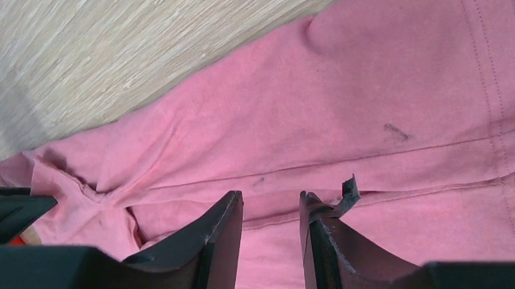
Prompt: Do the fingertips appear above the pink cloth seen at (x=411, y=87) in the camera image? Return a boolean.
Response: False

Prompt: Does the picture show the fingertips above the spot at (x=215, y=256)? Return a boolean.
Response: True

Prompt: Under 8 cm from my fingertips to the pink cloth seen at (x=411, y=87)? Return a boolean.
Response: False

